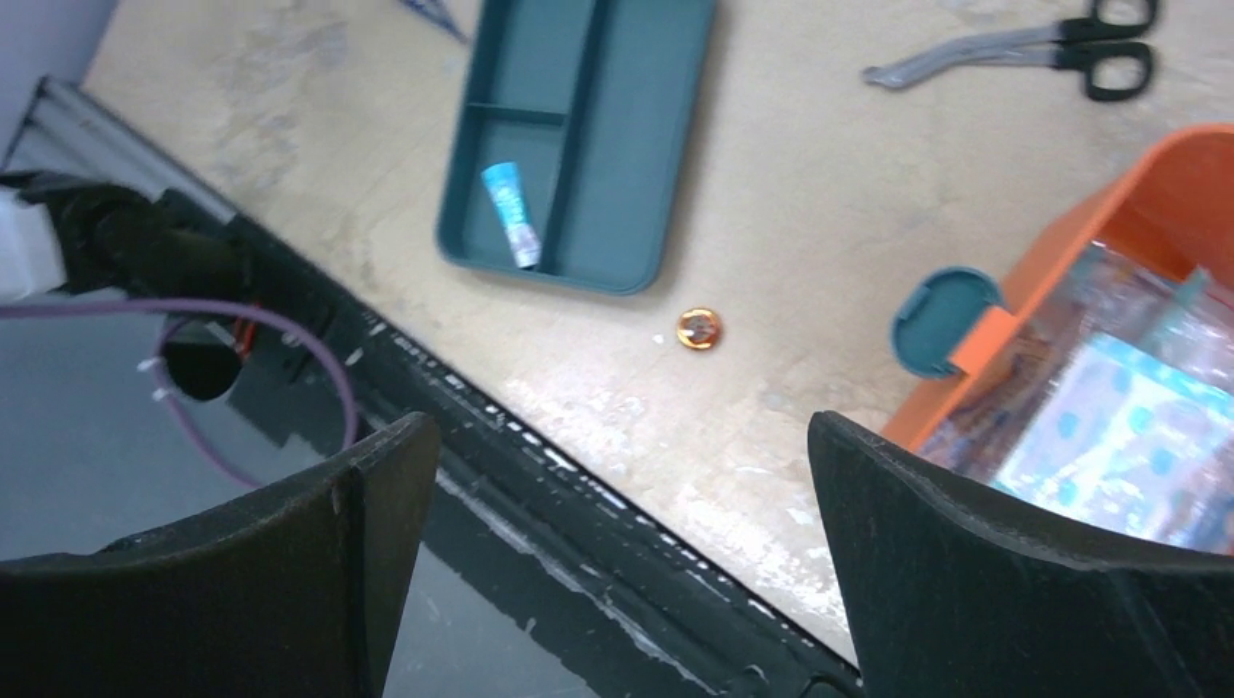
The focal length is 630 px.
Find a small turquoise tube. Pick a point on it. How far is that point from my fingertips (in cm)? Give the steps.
Where the fingertips would meet: pixel (621, 424), depth ≈ 15.0 cm
Small turquoise tube: pixel (499, 175), depth ≈ 43.3 cm
Forward = object depth - fingertip depth = 43.3 - 15.0 = 28.3 cm
Right of the fingertips ≈ -8.7 cm
Down from the fingertips ≈ -14.2 cm
Total distance = √(forward² + right² + down²) = √(28.3² + (-8.7)² + (-14.2)²) = 32.8 cm
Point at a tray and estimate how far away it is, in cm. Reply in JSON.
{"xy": [579, 90], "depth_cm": 40.8}
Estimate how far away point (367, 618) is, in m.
0.109
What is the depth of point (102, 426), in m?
0.535
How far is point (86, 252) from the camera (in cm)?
36.8
